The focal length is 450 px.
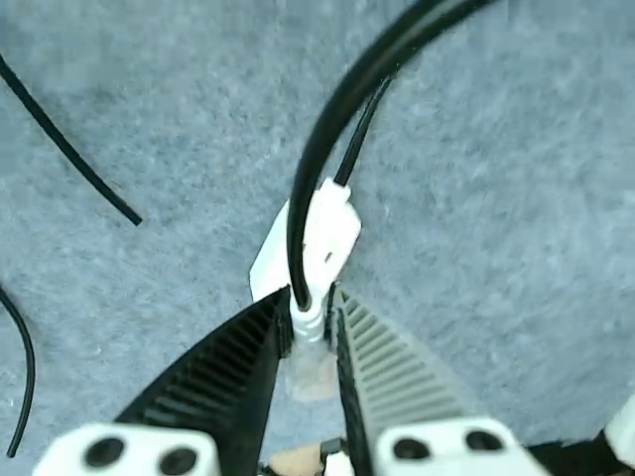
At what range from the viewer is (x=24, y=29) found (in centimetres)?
15.7

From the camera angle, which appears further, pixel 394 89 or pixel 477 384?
pixel 477 384

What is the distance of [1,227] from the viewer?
19.8 centimetres

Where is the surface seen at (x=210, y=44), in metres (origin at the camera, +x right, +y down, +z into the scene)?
(-0.037, -0.068, 0.157)

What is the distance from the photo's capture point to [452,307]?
0.214m

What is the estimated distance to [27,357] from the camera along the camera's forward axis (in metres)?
0.225

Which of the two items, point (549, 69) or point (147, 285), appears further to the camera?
point (147, 285)

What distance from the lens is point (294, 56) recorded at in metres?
0.159

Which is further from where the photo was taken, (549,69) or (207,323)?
(207,323)

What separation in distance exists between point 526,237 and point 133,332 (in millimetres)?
191

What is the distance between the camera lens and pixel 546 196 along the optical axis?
0.184 meters

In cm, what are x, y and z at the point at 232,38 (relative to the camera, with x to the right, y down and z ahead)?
(-2.9, -7.0, 15.6)

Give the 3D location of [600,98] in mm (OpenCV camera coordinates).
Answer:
(103, -51, 163)

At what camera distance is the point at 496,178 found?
181mm

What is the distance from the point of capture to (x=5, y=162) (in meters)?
0.183

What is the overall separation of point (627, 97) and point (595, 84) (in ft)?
0.045

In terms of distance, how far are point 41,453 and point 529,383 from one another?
290 mm

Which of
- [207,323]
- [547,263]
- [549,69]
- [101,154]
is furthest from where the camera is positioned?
[207,323]

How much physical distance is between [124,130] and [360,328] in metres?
0.124

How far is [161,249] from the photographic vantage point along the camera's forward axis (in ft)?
0.662

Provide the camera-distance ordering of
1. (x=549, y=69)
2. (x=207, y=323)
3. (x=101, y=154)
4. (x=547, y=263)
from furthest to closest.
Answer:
(x=207, y=323), (x=547, y=263), (x=101, y=154), (x=549, y=69)

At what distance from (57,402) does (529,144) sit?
0.273 metres

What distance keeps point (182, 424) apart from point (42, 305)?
177 mm
